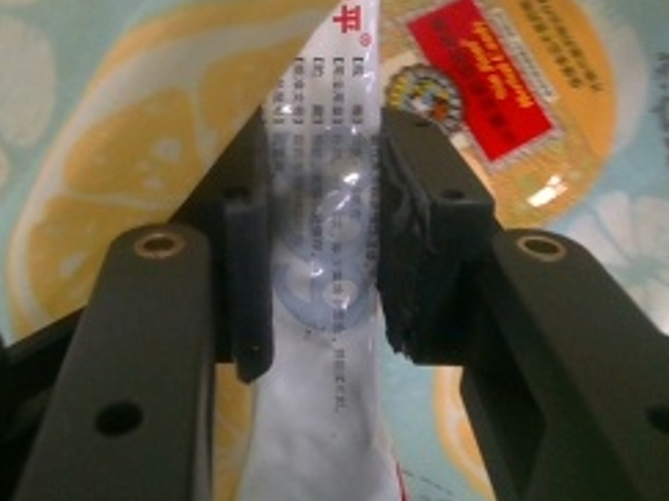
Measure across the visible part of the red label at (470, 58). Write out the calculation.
Physical size ≈ 3.7 cm
Edges: (438, 5), (523, 147)
Size in pixels = √((523 - 438)² + (147 - 5)²) = 165 px
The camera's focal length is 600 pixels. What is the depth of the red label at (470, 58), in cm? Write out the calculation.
Depth = focal length × physical size / size in pixels = 600 × 3.7 / 165 = 13.5 cm
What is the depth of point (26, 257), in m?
0.093
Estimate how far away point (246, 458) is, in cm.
10.1
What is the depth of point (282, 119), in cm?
9.2
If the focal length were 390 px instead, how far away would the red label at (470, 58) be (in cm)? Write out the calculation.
Depth = focal length × physical size / size in pixels = 390 × 3.7 / 165 = 8.7 cm
